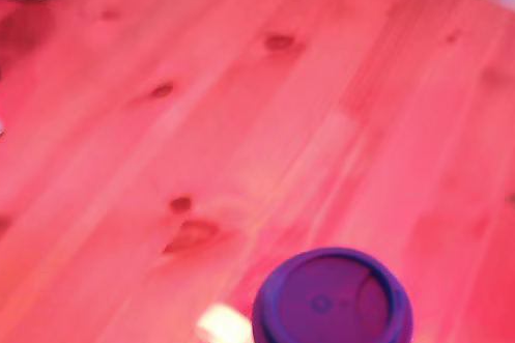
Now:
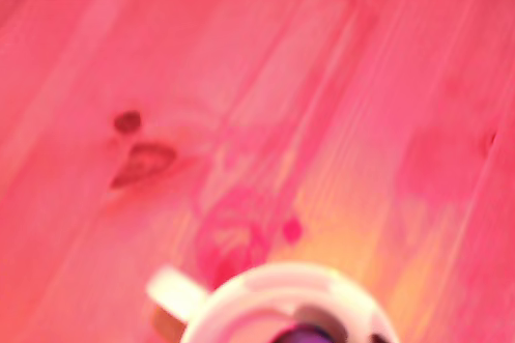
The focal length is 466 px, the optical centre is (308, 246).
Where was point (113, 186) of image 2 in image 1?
[164, 252]
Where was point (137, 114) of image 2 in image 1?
[189, 198]
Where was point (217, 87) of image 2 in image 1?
[255, 179]
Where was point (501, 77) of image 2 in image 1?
[490, 176]
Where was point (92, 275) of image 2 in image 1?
[139, 325]
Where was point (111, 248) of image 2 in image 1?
[157, 303]
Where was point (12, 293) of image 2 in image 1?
[69, 338]
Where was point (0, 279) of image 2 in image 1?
[60, 325]
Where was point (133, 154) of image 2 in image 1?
[183, 228]
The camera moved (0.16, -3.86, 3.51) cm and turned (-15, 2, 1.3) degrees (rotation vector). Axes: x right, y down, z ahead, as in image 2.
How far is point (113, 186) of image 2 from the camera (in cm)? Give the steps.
In image 1: (164, 252)
Lens distortion: small
With the camera's turn undone = (164, 252) rotated by (15, -2, -1.3) degrees = (140, 131)
Parallax in y = 131 - 186 = -55 px
Pixels from centre = 131 - 246 = -115 px
Depth = (focal length * move down - pixels from centre * move ahead) / parallax = (466 * (-3.86) - (-115) * 3.51) / (-55) = (-1798.76 - (-403.65)) / (-55) = -1395.11 / (-55) = 25.4 cm
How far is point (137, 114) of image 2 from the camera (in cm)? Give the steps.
In image 1: (189, 198)
Lens distortion: small
With the camera's turn undone = (189, 198) rotated by (15, -2, -1.3) degrees = (161, 70)
Parallax in y = 70 - 114 = -44 px
Pixels from centre = 70 - 246 = -176 px
Depth = (focal length * move down - pixels from centre * move ahead) / parallax = (466 * (-3.86) - (-176) * 3.51) / (-44) = (-1798.76 - (-617.76)) / (-44) = -1181 / (-44) = 26.8 cm
